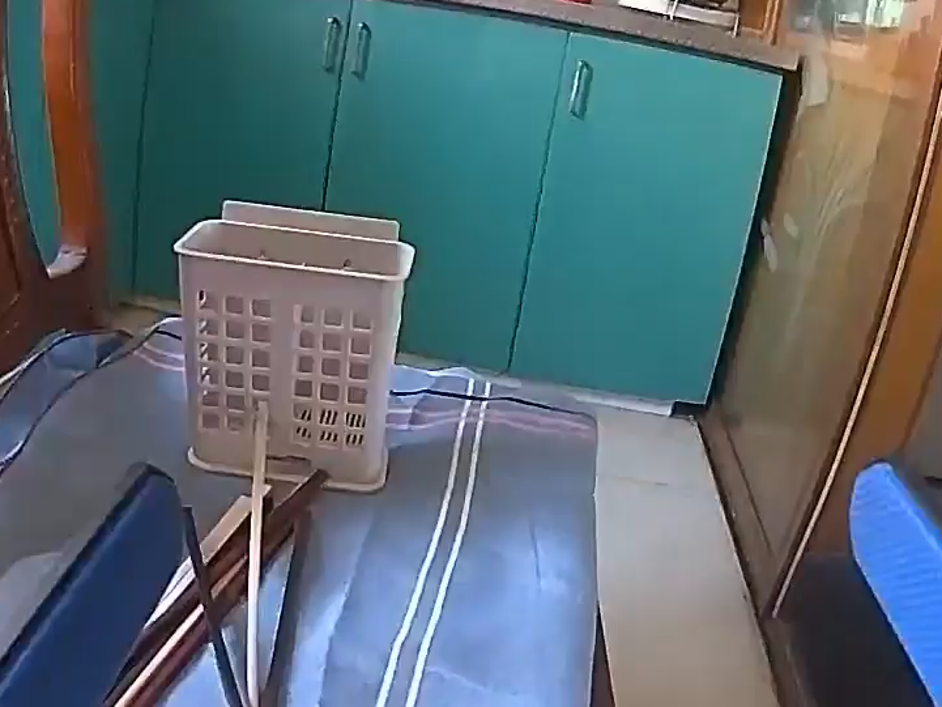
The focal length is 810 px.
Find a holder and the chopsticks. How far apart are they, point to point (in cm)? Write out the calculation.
Holder: at (294, 352), depth ≈ 47.7 cm
Chopsticks: at (251, 637), depth ≈ 35.3 cm
Gap across the image ≈ 13.0 cm
Depth gap = 47.7 − 35.3 = 12.4 cm
Distance = √(gap across the image² + depth gap²) = √(13.0² + 12.4²) = 18.0 cm
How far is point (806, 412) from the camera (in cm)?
113.0
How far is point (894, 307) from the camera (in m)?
0.929
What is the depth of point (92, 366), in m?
0.551
